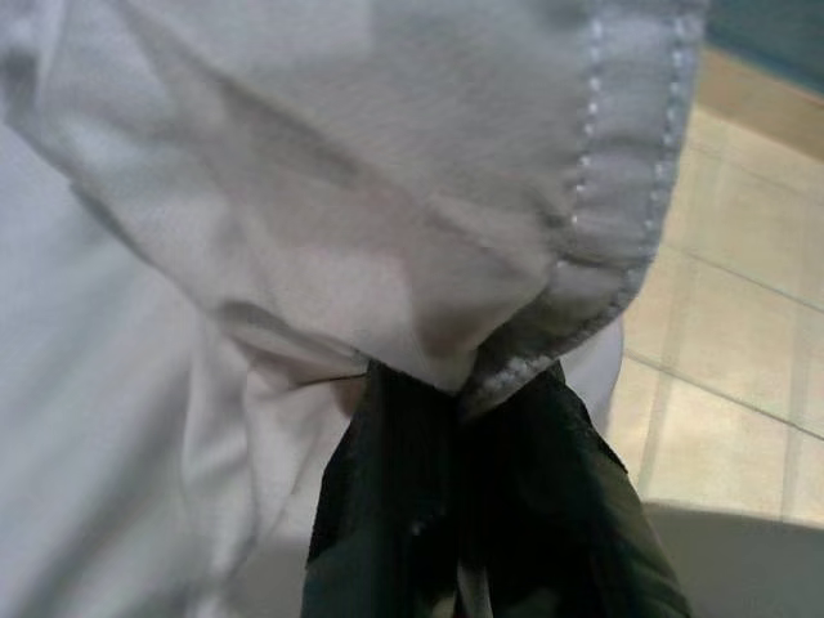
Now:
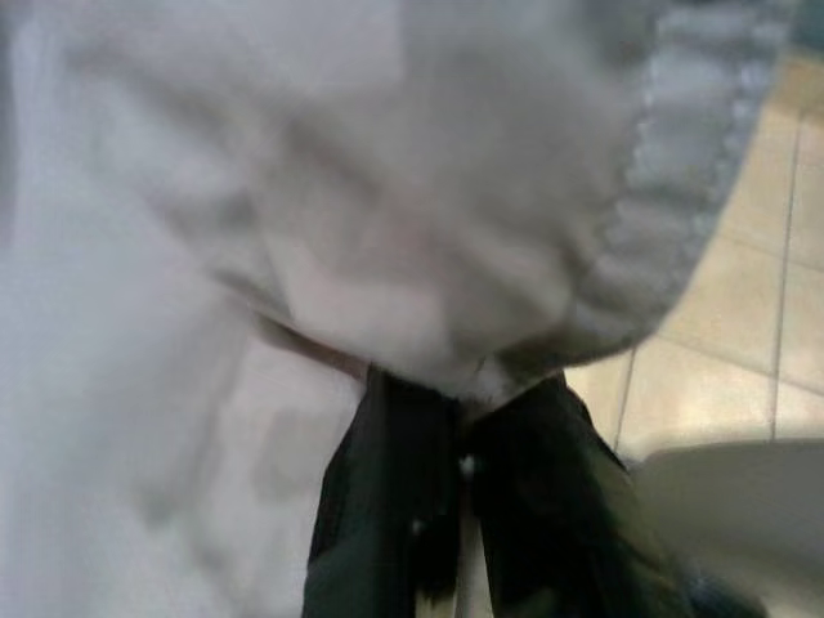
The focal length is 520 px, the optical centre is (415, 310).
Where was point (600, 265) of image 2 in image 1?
moved
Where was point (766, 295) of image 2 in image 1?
out of view
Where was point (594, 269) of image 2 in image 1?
moved
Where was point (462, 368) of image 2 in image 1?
moved
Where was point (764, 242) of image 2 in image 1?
out of view
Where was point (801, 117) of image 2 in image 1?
out of view
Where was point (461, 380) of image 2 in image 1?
moved
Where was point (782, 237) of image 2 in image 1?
out of view
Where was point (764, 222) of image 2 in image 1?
out of view
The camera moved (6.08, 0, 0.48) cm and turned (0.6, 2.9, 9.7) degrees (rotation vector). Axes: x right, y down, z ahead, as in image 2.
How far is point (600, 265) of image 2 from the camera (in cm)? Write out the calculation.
In image 1: it moved, so can't triangulate
Depth ≈ 6.5 cm
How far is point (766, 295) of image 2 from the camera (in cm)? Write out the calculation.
In image 1: out of view, so can't triangulate
Depth ≈ 83.1 cm
